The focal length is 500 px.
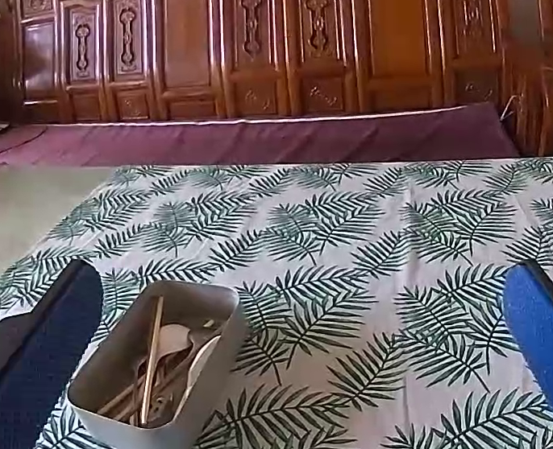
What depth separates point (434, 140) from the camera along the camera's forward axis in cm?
121.0

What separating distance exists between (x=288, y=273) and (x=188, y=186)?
0.351m

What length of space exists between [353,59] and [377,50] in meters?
0.079

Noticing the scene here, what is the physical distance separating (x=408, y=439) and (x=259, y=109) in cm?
130.0

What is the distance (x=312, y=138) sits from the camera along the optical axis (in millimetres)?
1325

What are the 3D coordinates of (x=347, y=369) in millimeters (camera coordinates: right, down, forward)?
(69, 151, 492)

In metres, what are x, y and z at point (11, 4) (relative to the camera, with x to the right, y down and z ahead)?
(-1.150, -0.876, 1.744)

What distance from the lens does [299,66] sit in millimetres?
1486

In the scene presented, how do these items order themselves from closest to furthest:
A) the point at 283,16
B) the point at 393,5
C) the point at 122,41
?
the point at 393,5 < the point at 283,16 < the point at 122,41

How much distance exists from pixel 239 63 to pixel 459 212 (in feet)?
3.444

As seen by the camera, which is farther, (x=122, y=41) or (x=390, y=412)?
(x=122, y=41)

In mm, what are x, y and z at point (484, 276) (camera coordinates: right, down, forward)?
(254, 72, 576)

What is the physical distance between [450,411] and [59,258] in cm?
60.5

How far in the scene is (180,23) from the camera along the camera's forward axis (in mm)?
1562

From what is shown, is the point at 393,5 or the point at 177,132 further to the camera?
the point at 177,132

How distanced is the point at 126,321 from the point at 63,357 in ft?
1.457

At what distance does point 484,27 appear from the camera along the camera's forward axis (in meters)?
1.289

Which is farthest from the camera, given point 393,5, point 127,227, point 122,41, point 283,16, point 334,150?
point 122,41

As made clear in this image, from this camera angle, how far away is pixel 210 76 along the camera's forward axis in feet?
5.195

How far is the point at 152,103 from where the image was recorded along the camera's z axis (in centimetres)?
167.4

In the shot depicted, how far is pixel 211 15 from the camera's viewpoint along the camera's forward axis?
4.981 ft

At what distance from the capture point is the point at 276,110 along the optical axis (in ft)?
5.079
